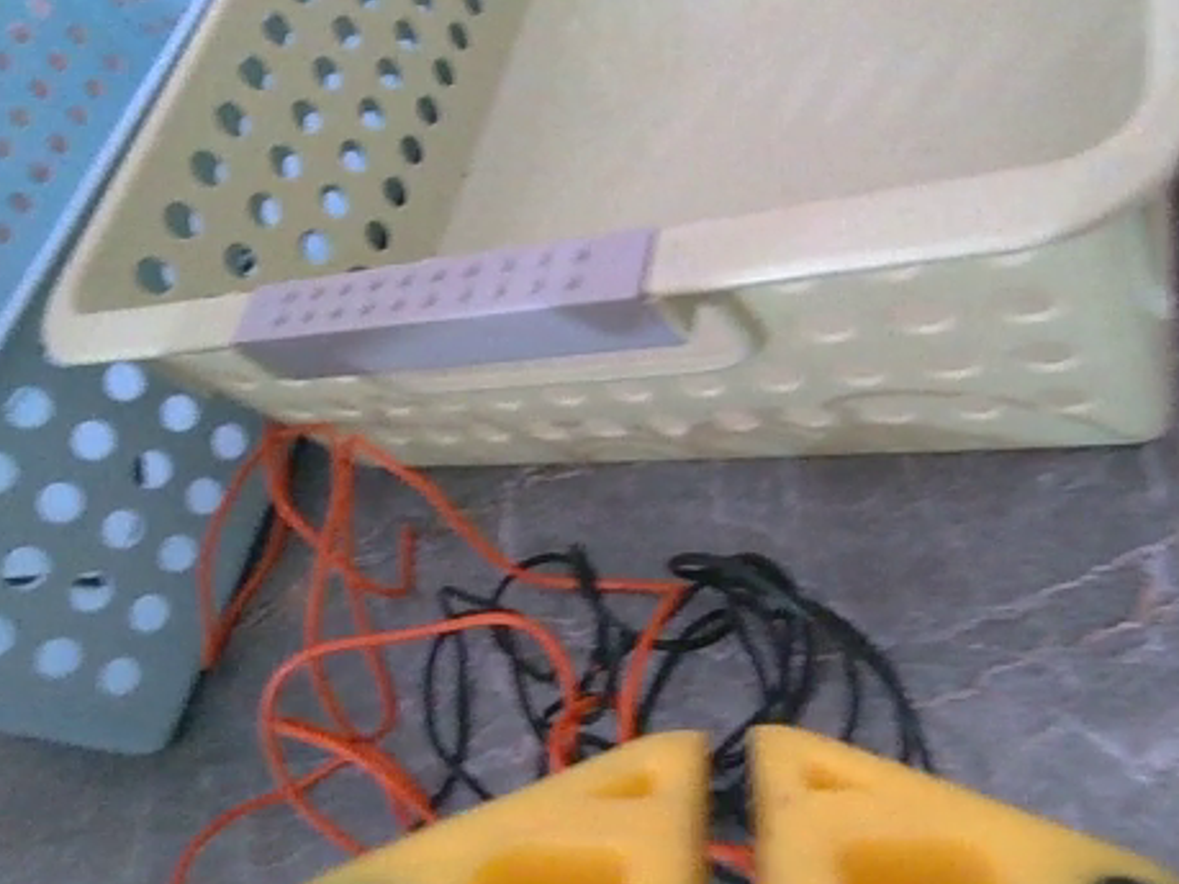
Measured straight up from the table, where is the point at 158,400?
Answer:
about 4.6 centimetres
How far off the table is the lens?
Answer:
about 16.9 centimetres
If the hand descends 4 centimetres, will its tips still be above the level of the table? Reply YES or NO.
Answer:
YES
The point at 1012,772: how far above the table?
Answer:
about 0.0 centimetres
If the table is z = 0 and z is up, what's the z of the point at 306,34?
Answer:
about 6.3 centimetres
